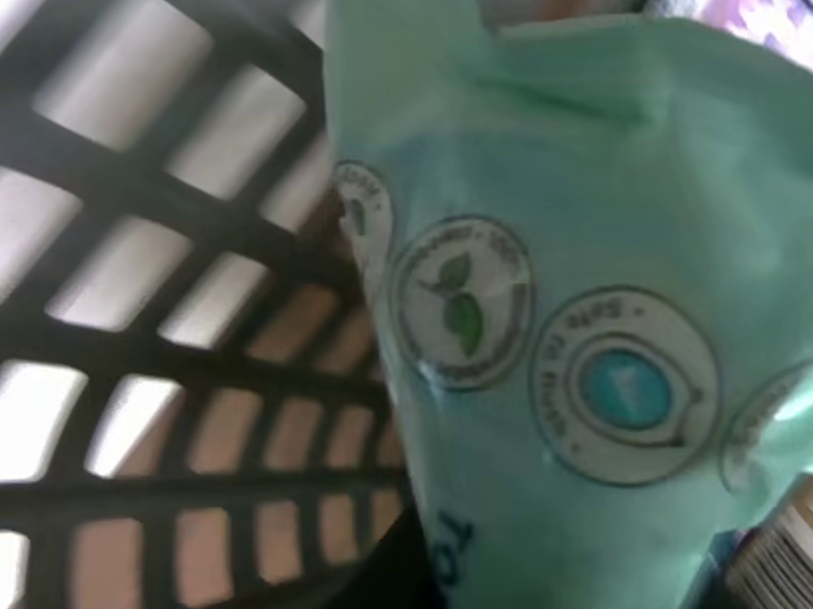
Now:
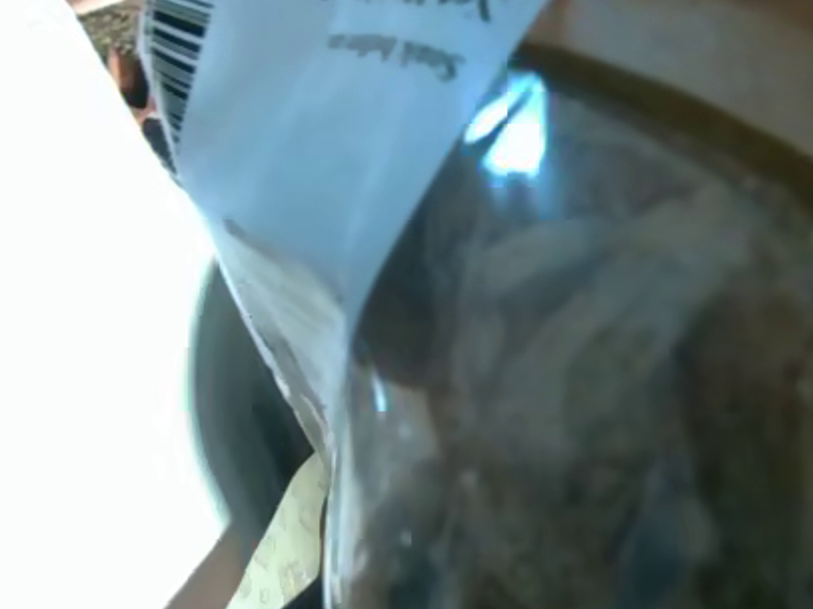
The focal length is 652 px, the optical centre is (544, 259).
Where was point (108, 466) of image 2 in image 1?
out of view
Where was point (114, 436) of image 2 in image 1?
out of view
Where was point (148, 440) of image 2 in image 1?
out of view
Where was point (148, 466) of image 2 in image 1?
out of view
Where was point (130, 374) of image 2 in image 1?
out of view
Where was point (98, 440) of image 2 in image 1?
out of view
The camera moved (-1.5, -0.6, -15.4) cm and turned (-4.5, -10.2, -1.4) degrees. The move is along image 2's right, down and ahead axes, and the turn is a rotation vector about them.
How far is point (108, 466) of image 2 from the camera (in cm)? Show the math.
Same point in image 1: out of view, so can't triangulate
Estimated depth: about 46.4 cm
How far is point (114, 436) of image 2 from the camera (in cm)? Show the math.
Same point in image 1: out of view, so can't triangulate
Estimated depth: about 44.8 cm
